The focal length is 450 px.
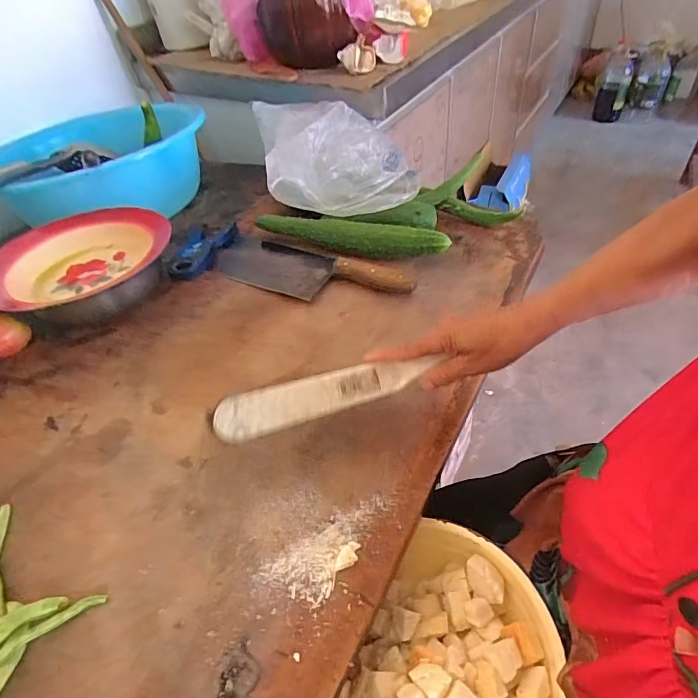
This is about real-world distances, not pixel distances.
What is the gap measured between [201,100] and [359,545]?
1.020 metres

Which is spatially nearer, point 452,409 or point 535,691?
point 535,691

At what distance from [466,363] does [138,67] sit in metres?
1.080

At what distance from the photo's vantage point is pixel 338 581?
35.8 cm

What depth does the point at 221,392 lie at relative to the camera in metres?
0.515

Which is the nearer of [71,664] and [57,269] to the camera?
[71,664]

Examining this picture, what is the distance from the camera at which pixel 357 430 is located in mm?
458

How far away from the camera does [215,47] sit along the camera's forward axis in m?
0.959

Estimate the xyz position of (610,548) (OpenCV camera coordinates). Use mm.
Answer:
(149, 113, 238)

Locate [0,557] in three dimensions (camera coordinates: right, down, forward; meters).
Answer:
(-0.291, 0.177, 0.387)

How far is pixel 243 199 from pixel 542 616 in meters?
0.774

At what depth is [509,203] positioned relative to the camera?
1.419m

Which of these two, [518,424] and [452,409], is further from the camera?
[518,424]

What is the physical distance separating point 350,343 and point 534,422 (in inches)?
33.91

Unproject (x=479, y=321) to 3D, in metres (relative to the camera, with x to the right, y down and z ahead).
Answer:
(0.115, -0.023, 0.387)

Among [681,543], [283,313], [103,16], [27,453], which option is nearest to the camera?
[681,543]

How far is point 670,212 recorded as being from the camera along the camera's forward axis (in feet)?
1.134

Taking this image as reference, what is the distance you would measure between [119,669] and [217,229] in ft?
1.974

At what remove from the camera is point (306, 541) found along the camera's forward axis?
38.4cm

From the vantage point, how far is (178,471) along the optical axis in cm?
44.7

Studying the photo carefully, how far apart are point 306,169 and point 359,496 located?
0.493m

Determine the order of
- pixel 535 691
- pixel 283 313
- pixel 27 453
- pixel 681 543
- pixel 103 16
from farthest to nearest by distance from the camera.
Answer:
1. pixel 103 16
2. pixel 283 313
3. pixel 27 453
4. pixel 535 691
5. pixel 681 543

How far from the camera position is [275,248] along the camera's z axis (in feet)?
2.324
